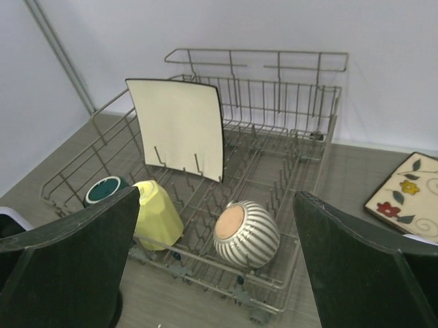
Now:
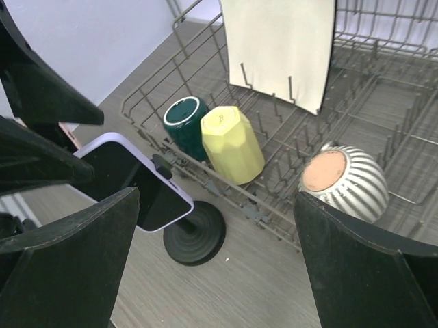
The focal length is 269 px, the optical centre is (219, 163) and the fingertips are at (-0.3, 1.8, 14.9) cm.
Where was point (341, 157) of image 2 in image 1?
[240, 209]
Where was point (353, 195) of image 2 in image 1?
[253, 236]
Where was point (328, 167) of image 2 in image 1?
[232, 218]
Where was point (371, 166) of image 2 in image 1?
[262, 212]
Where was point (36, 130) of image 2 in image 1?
out of view
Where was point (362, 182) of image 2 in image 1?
[258, 224]
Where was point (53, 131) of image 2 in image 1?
out of view
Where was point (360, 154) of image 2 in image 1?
[253, 205]
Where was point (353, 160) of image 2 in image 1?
[249, 209]
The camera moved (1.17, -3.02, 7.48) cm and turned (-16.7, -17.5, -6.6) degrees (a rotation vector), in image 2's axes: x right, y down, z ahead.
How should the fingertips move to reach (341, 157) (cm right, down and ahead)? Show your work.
In image 1: (240, 209)
Lens distortion: small
Without the rotation = (240, 209) rotated by (16.7, 17.5, 6.6) degrees = (326, 137)
Shift in y = 137 − 157 = -20 px
Pixels from centre = 137 − 163 = -26 px
Depth = (focal length × move down − pixels from centre × move ahead) ÷ shift = (269 × (-3.02) − (-26) × 7.48) ÷ (-20) = (-812.38 − (-194.48)) ÷ (-20) = -617.9 ÷ (-20) = 30.9 cm
Right of the camera = (x − centre x) × depth ÷ focal length = (341 − 219) × 30.9 ÷ 269 = 14.0 cm
Down from the camera = (y − centre y) × depth ÷ focal length = (157 − 163) × 30.9 ÷ 269 = -0.7 cm
Offset = (right, down, depth) − fingertips = (14.0, -0.7, 30.9) − (-0.3, 1.8, 14.9) = (14.3, -2.5, 16.0) cm
Would closing now pinch that exact spot? no
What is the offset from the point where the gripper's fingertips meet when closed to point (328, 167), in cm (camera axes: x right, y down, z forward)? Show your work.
In image 1: (232, 218)
Lens distortion: small
Without the rotation = (232, 218) rotated by (16.7, 17.5, 6.6) degrees = (315, 145)
Shift in y = 145 − 167 = -22 px
Pixels from centre = 145 − 163 = -18 px
Depth = (focal length × move down − pixels from centre × move ahead) ÷ shift = (269 × (-3.02) − (-18) × 7.48) ÷ (-22) = (-812.38 − (-134.64)) ÷ (-22) = -677.74 ÷ (-22) = 30.8 cm
Right of the camera = (x − centre x) × depth ÷ focal length = (328 − 219) × 30.8 ÷ 269 = 12.5 cm
Down from the camera = (y − centre y) × depth ÷ focal length = (167 − 163) × 30.8 ÷ 269 = 0.5 cm
Offset = (right, down, depth) − fingertips = (12.5, 0.5, 30.8) − (-0.3, 1.8, 14.9) = (12.8, -1.3, 15.9) cm
Would closing now pinch that exact spot? no
